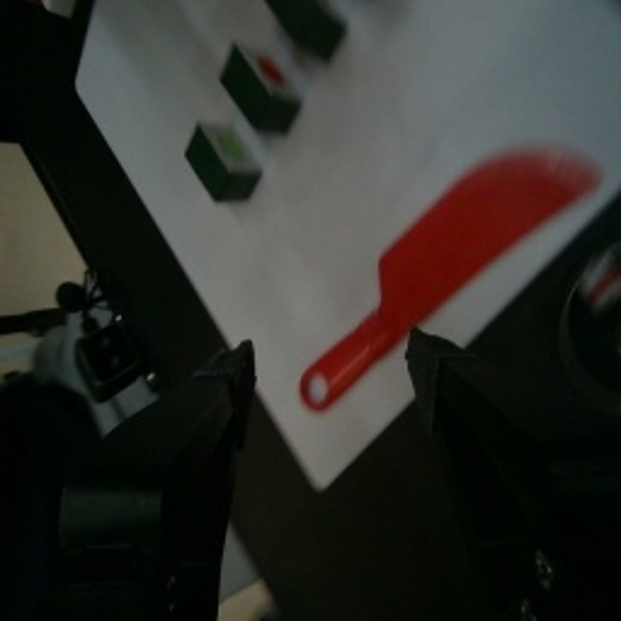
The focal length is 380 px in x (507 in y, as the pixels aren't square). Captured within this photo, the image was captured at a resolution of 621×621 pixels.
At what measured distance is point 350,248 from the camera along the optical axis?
0.869 ft

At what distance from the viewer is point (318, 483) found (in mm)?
307

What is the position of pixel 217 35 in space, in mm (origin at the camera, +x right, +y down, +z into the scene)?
(-76, -171, 311)

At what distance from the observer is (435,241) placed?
0.763ft

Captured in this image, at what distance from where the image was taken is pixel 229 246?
33.2 centimetres

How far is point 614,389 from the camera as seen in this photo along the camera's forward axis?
19.0cm

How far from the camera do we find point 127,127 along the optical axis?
0.40 metres

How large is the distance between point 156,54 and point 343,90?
0.682 ft

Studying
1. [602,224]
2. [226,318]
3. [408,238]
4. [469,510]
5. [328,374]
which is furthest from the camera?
[226,318]

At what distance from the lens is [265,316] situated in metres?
0.32

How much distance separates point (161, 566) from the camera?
0.233ft

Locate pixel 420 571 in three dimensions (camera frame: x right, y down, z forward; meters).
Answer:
(0.078, 0.136, 0.265)

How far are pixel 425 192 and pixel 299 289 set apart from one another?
0.11m

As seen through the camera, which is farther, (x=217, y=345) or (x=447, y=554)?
(x=217, y=345)

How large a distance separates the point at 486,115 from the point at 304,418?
0.667 feet

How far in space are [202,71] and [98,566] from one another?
0.32 m

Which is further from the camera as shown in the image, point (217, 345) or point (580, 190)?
point (217, 345)

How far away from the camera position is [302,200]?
11.18 inches

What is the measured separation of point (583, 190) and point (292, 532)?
0.927ft

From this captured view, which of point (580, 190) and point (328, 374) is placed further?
point (328, 374)

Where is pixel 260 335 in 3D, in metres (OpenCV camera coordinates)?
(-0.042, 0.015, 0.324)

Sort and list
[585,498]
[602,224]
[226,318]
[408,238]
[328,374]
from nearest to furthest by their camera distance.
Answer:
1. [585,498]
2. [602,224]
3. [408,238]
4. [328,374]
5. [226,318]

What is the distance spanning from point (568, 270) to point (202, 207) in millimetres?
282
